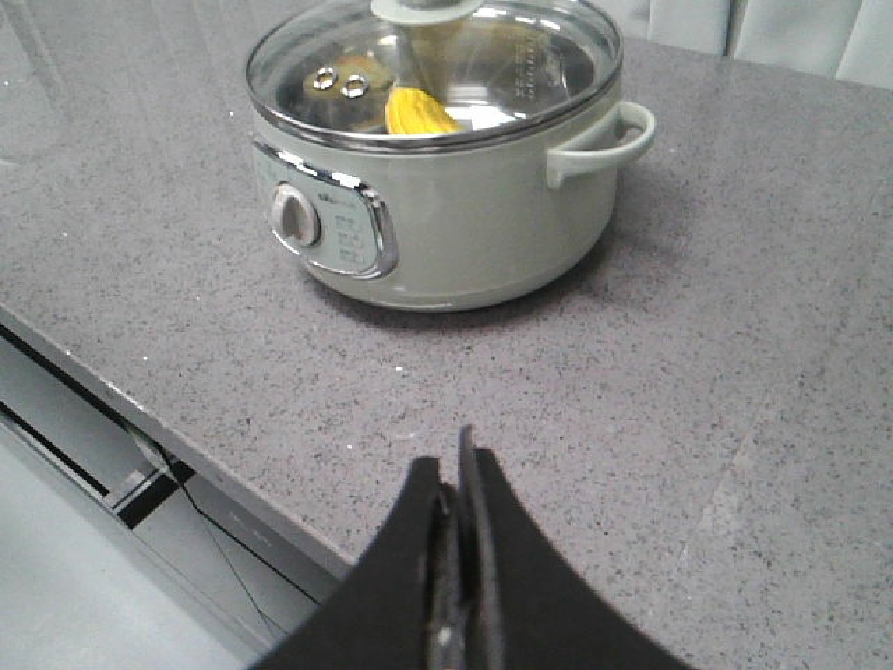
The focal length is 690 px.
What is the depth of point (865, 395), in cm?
39.4
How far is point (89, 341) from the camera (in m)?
0.471
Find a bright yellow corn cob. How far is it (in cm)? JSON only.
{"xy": [413, 112], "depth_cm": 48.2}
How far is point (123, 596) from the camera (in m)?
1.133
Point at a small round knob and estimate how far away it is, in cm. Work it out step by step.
Pixel: (296, 226)
Edges: (273, 199), (316, 241)
Apparent size = √((316 - 273)² + (241 - 199)²) = 60 px
Physical size ≈ 3.6 cm
Depth = focal length · physical size / apparent size = 690 · 3.6 / 60 = 41.4 cm
